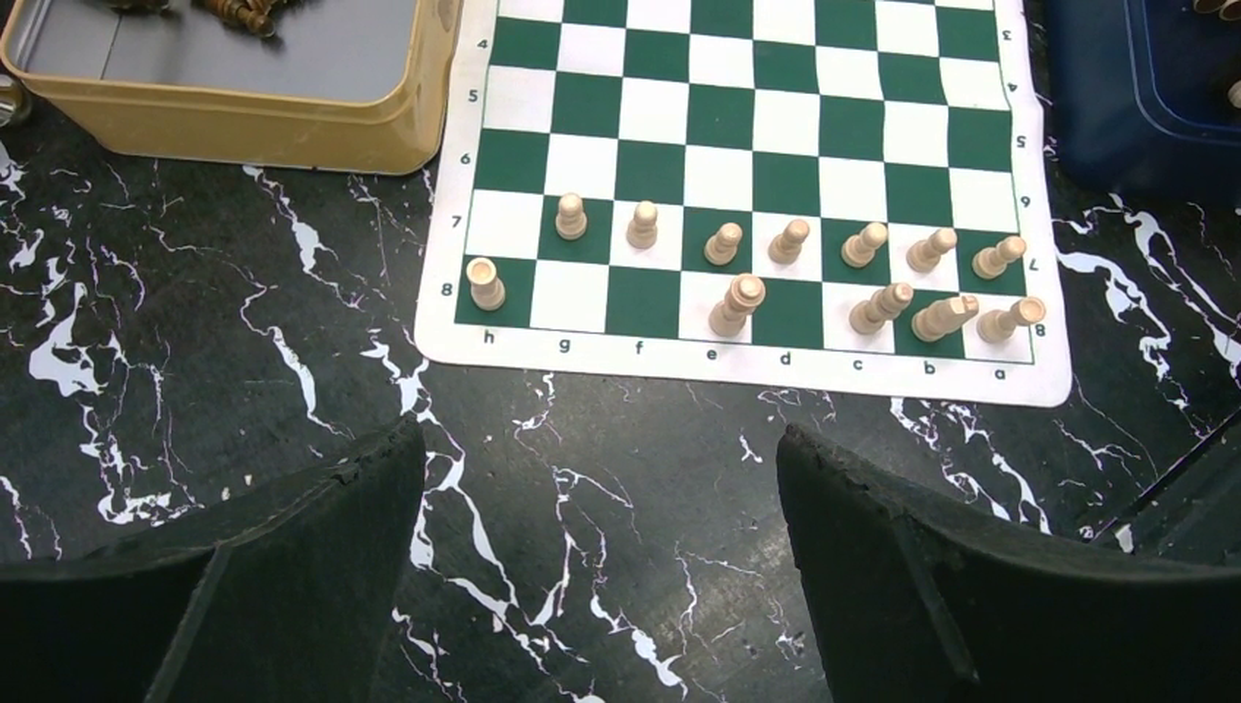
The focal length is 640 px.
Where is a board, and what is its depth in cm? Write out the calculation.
Pixel: (837, 113)
Edge pixels: (440, 162), (1047, 204)
Size in pixels = √((1047 - 440)² + (204 - 162)²) = 608 px
Real size ≈ 33.3 cm
Depth = focal length × real size / size in pixels = 640 × 33.3 / 608 = 35.1 cm
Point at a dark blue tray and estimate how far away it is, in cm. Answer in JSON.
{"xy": [1143, 57], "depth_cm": 30.8}
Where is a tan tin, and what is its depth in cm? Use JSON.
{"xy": [376, 54], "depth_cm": 34.7}
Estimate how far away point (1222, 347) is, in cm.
33.3
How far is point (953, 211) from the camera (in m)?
0.34
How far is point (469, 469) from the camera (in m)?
0.30
